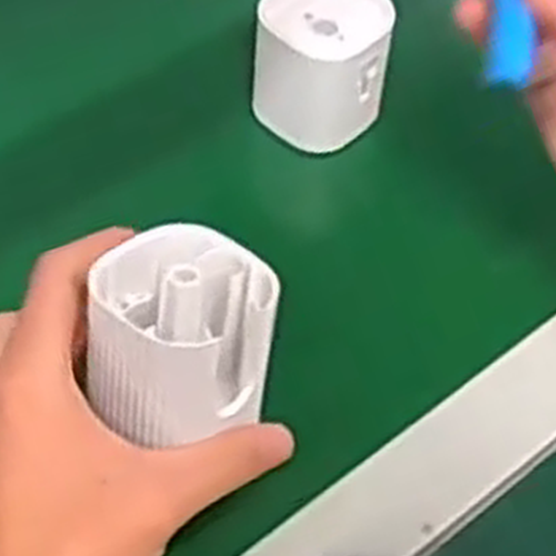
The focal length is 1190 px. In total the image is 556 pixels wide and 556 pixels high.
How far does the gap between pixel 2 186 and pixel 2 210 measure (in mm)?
14

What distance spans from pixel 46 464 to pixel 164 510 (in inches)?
1.55

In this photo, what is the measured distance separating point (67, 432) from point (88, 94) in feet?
1.21

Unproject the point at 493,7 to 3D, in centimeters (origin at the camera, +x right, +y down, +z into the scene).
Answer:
(7.4, -9.3, 40.9)

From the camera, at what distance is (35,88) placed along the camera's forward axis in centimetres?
69.0

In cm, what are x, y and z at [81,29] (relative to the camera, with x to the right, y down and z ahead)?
(-11.6, -14.7, 69.4)

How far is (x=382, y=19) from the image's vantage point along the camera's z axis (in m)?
0.54

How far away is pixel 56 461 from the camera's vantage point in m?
0.37

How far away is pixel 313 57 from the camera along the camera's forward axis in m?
0.53

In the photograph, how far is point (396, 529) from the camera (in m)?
0.46

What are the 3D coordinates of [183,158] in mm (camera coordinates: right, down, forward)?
(-57, -72, 708)

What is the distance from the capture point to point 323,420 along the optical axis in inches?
26.32

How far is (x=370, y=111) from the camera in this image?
56.0cm

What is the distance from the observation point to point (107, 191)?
2.294 ft

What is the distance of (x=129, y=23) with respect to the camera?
2.301ft

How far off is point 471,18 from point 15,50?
351 mm
